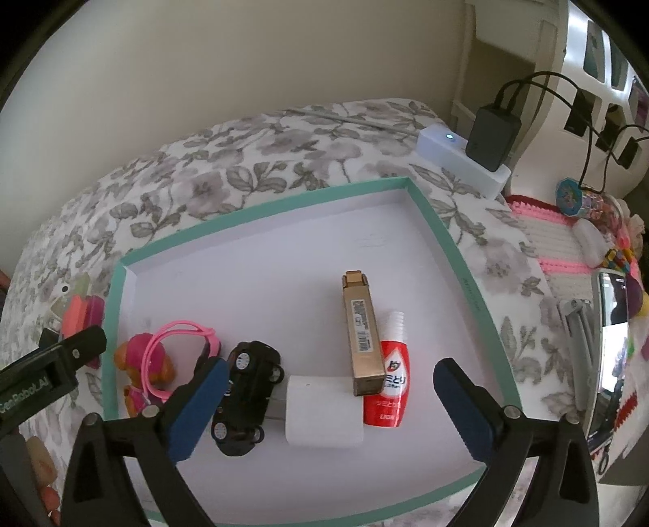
Could you estimate the x, y, z coordinates of the black toy car relative to the camera? I'd like them in m, and the axes are x right, y up, z forward.
[-0.041, -0.048, 0.131]
I need the 3D location of the red bottle in the camera's coordinate frame (x right, y up, z forward). What is it in m?
[0.030, -0.068, 0.122]
